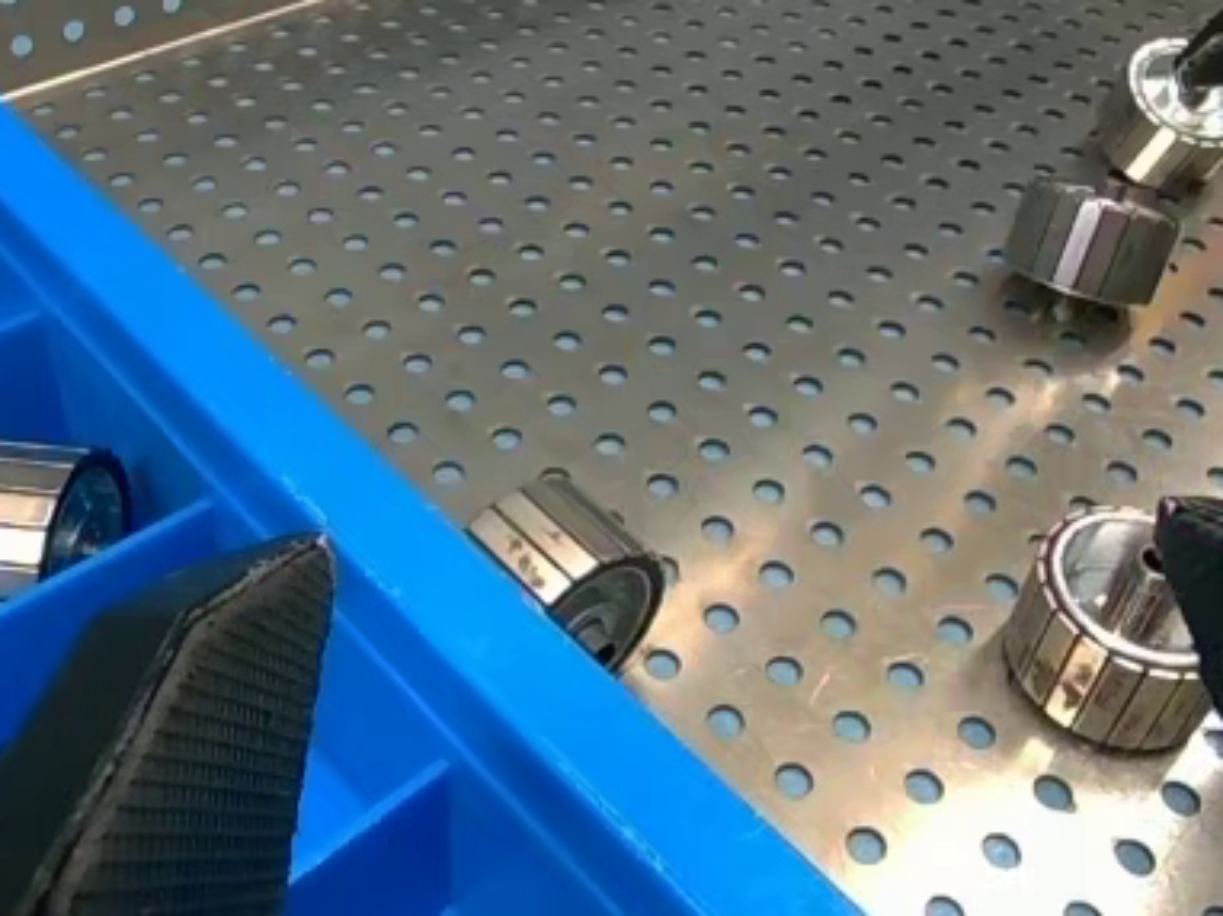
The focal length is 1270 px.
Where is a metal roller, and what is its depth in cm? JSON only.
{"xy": [1096, 642], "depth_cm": 21.4}
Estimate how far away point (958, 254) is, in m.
0.341
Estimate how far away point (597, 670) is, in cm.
14.2
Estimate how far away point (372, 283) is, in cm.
30.9
